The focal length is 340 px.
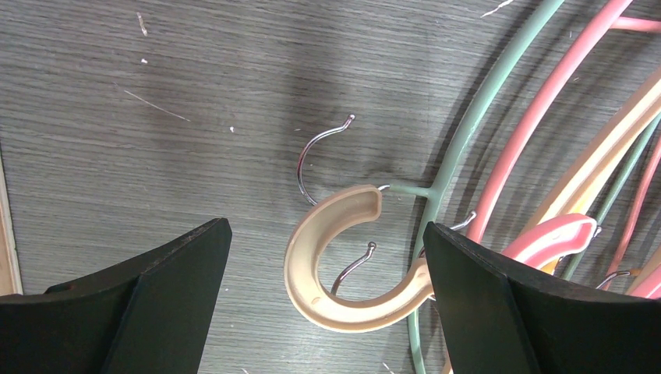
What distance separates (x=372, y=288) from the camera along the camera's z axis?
229mm

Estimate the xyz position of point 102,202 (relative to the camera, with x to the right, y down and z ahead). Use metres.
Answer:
(-0.136, 0.008, 0.199)

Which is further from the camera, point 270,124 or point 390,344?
point 390,344

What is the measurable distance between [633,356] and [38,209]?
266mm

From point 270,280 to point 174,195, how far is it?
0.081 meters

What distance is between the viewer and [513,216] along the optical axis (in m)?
0.215

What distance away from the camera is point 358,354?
247 mm

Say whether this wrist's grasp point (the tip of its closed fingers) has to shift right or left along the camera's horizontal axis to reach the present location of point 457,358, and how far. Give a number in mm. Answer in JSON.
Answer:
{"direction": "right", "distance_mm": 45}

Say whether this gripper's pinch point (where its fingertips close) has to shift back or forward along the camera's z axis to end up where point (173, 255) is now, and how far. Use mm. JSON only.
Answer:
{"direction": "back", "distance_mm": 51}

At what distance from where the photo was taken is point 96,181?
7.67 inches

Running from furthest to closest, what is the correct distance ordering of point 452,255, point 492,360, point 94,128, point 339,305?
point 94,128 > point 339,305 > point 452,255 > point 492,360

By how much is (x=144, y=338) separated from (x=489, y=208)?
174mm

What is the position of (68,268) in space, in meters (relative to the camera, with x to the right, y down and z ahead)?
(-0.167, 0.051, 0.213)

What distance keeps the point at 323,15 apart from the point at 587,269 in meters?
0.240

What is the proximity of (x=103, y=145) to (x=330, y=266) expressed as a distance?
0.501 ft

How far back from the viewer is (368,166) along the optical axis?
7.85 inches

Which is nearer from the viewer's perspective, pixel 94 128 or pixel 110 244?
pixel 94 128

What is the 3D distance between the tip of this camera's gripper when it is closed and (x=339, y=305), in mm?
39

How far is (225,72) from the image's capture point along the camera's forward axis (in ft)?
0.586

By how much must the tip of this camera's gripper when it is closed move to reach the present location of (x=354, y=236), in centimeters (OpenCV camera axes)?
(1.8, 1.2, 6.6)

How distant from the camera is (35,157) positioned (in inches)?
7.42

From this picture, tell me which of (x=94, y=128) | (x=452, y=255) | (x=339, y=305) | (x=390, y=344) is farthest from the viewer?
(x=390, y=344)

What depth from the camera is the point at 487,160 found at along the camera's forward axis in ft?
0.663

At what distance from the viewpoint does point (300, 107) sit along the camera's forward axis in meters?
0.186

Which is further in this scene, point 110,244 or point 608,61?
point 110,244

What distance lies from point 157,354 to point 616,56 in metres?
0.254

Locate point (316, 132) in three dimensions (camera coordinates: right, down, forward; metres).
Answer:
(-0.007, -0.032, 0.192)
